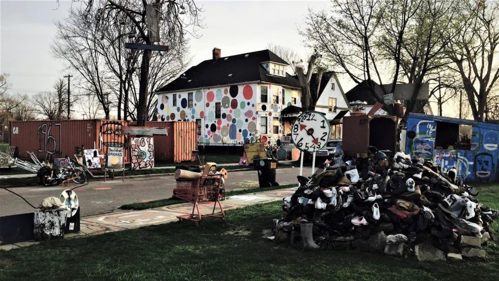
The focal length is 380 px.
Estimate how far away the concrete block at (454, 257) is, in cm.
515.2
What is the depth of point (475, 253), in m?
5.305
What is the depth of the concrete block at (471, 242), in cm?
537.9
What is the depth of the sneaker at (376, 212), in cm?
575.8
